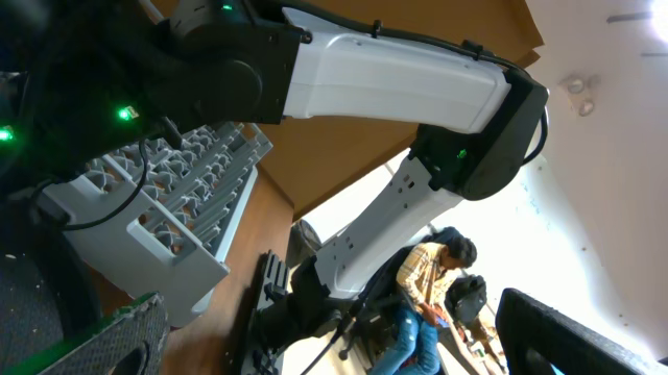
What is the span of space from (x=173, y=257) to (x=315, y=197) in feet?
2.043

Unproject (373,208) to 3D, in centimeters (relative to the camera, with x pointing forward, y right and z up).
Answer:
(39.5, 4.5, -2.4)

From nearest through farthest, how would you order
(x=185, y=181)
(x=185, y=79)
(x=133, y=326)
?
(x=133, y=326), (x=185, y=79), (x=185, y=181)

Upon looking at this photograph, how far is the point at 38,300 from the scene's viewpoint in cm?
28.7

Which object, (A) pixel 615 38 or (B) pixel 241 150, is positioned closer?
(B) pixel 241 150

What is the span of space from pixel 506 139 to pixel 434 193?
0.083 m

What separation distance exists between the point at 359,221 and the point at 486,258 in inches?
104.46

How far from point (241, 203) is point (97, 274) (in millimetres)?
271

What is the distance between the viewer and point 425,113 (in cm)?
26.0

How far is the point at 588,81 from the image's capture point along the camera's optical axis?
230.4cm

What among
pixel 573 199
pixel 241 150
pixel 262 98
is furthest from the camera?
pixel 573 199

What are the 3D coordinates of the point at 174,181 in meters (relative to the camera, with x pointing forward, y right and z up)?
(0.498, -0.235, 0.010)

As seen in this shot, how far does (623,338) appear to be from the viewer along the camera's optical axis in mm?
2872

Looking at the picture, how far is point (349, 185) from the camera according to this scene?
96.1 centimetres

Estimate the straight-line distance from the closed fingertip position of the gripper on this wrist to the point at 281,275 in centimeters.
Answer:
54.8

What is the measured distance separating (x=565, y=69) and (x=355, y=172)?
2.172 meters

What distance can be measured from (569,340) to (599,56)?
9.657 feet

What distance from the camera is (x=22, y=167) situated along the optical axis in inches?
7.37

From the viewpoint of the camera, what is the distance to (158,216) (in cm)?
34.6

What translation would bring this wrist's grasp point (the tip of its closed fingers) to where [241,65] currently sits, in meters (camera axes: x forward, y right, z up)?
(0.081, -0.048, 0.098)

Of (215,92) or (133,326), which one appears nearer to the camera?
(133,326)

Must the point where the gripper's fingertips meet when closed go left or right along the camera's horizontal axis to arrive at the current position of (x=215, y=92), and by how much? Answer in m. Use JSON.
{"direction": "left", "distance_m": 0.063}

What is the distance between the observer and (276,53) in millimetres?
185

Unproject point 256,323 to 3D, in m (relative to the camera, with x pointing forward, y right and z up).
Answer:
(0.472, -0.110, -0.189)

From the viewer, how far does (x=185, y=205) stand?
478 millimetres

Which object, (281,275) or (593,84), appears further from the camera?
(593,84)

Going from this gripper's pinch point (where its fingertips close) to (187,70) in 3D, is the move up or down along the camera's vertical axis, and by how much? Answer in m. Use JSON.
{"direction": "up", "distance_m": 0.094}
